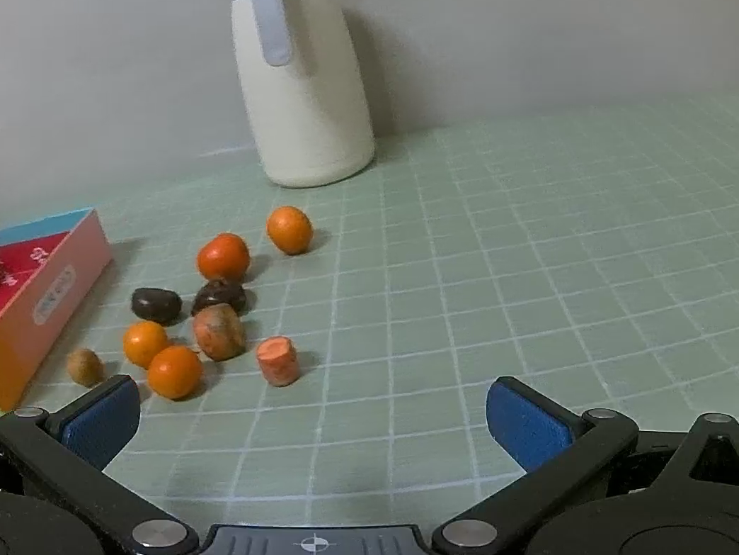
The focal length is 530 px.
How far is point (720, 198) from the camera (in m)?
0.341
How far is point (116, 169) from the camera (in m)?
0.730
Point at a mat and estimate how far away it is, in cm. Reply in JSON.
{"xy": [599, 259], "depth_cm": 32.2}
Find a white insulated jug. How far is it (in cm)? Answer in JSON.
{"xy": [298, 62], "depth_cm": 47.7}
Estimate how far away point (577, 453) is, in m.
0.073
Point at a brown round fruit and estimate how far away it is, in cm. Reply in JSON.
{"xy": [83, 366], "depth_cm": 31.9}
